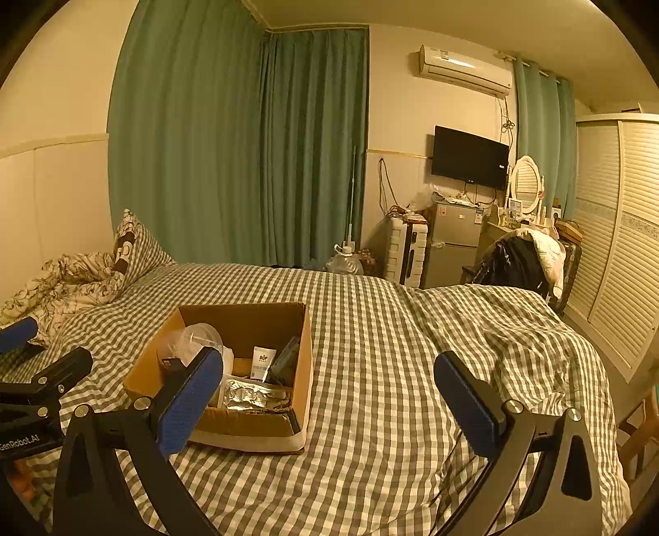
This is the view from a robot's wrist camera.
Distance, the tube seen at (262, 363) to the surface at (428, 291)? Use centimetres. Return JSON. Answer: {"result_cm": 48.1}
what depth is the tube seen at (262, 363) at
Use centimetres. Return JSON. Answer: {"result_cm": 33.6}
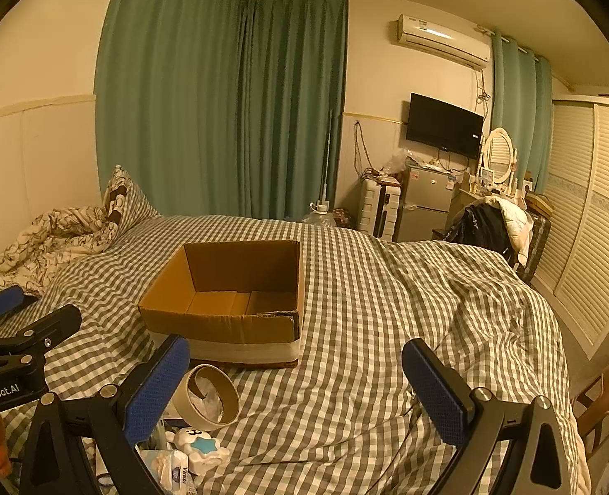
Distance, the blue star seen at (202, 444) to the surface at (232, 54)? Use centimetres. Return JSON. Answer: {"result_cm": 243.7}
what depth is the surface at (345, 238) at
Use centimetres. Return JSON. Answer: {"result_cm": 69.1}
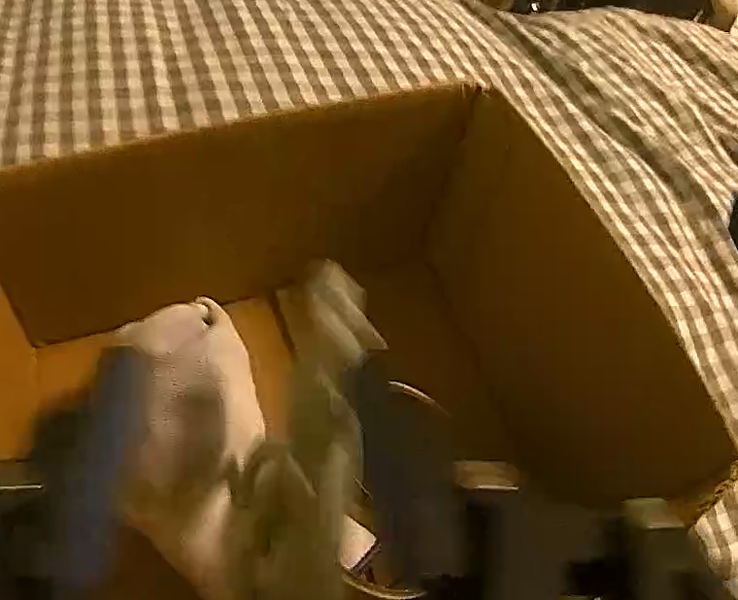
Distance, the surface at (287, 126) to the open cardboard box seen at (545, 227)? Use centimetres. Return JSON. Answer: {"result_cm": 10.8}
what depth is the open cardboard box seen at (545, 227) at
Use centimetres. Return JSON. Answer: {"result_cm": 23.0}
